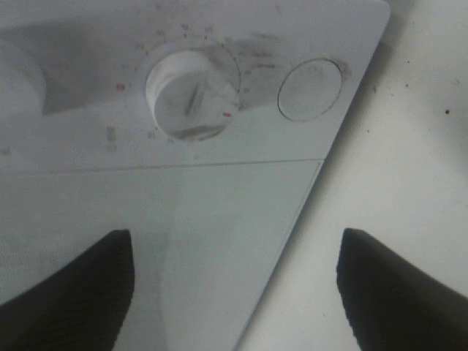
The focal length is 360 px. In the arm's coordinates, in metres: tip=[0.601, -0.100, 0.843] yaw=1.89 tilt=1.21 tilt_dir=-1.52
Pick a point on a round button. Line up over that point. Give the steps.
Round button: pixel (309, 91)
Where the gripper would land: (460, 223)
Error right in the image ≈ -0.051 m
Error up in the image ≈ 0.060 m
Image right, in the arm's axes = (cos(yaw), sin(yaw)) = (cos(1.89), sin(1.89)) = (-0.314, 0.949)
Image up, in the arm's axes = (-sin(yaw), cos(yaw)) = (-0.949, -0.314)
Move = error right * image right + error up * image up = -0.051 * (-0.314, 0.949) + 0.060 * (-0.949, -0.314) = (-0.041, -0.067) m
New position = tip + move = (0.601, -0.100) + (-0.041, -0.067) = (0.560, -0.167) m
Distance to move = sqrt((-0.041)^2 + (-0.067)^2) = 0.079 m
Already lined up (within 0.02 m)? 0.079 >= 0.02, so no
